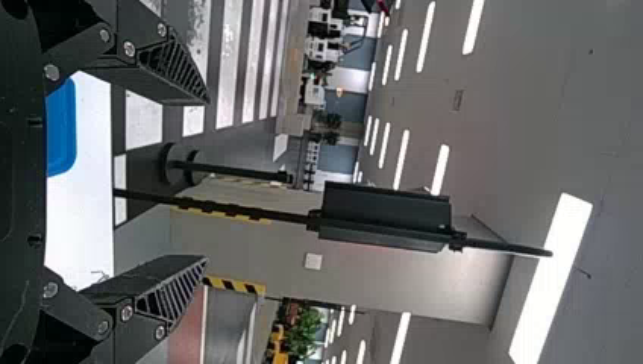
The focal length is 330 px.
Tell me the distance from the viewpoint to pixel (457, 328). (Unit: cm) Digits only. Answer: 326.4
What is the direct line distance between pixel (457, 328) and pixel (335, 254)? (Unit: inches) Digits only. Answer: 66.3
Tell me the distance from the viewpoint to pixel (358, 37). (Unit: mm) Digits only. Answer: 12154
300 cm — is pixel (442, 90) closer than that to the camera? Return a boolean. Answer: false
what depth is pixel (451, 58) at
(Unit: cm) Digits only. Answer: 470.8
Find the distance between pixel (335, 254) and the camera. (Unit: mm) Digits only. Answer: 2577
